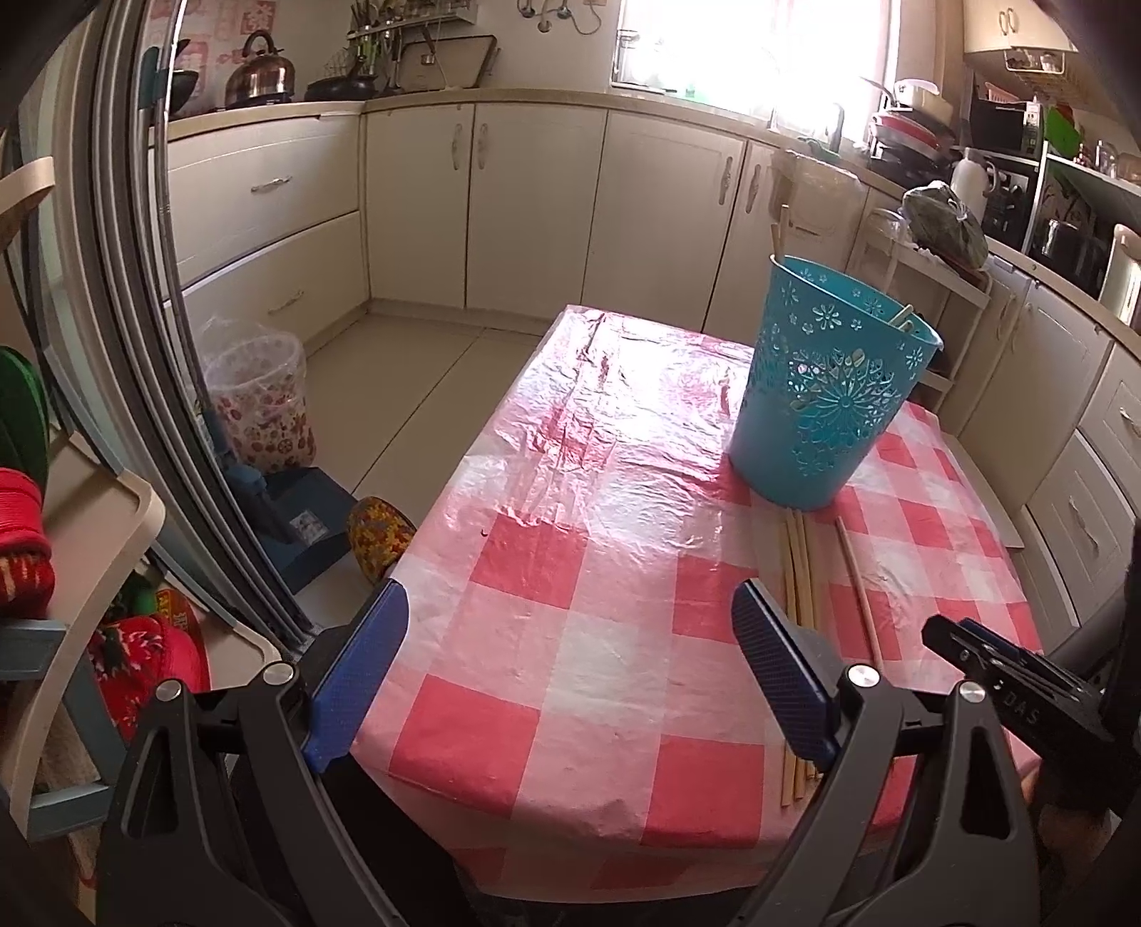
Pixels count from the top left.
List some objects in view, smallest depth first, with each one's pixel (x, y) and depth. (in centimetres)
turquoise plastic basket: [829, 372], 22.4 cm
wooden chopstick: [806, 612], 22.7 cm
yellow patterned slipper: [379, 533], 62.1 cm
floral trash bin: [255, 386], 63.5 cm

